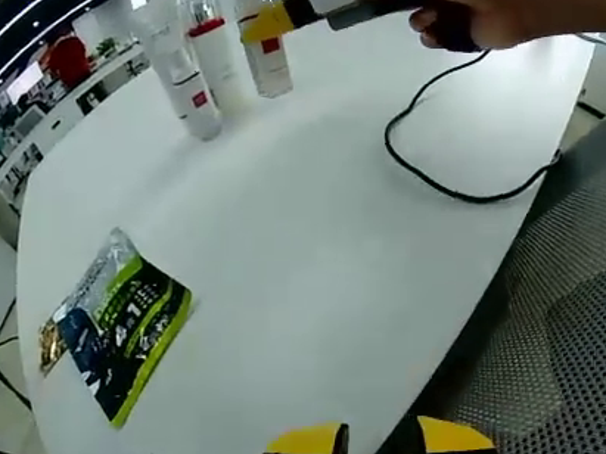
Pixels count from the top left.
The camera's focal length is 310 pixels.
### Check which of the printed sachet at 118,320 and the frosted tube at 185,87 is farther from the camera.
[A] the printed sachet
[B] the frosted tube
[B]

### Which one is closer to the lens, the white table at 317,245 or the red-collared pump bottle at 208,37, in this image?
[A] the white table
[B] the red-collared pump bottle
[A]

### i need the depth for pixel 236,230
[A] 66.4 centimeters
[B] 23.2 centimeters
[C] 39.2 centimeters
[B]

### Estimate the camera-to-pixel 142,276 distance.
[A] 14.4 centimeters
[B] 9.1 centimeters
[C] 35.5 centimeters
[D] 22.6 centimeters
[D]

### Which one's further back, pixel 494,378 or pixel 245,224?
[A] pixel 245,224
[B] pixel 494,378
[A]

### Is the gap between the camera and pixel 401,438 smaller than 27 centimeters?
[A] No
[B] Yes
[B]

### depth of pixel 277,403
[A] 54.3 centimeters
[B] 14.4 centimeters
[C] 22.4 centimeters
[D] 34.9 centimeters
[B]

